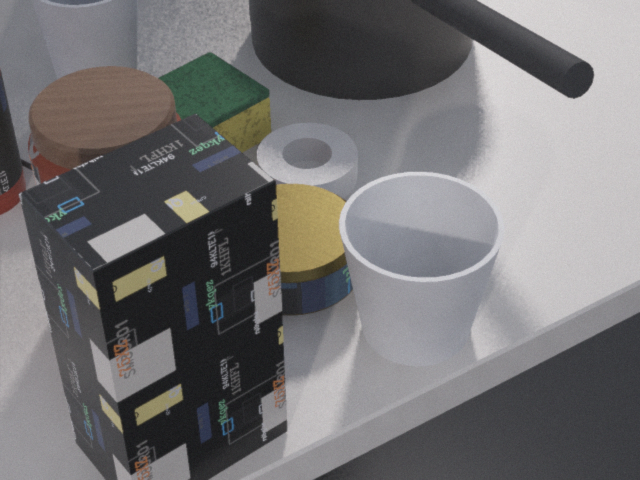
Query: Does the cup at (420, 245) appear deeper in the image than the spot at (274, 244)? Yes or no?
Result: Yes.
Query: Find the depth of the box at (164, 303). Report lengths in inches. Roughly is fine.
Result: ~21 in.
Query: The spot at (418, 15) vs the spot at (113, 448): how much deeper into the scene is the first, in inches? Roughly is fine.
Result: ~9 in.
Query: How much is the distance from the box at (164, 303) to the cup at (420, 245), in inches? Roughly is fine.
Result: ~9 in.
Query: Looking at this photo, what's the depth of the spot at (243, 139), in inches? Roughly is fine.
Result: ~33 in.
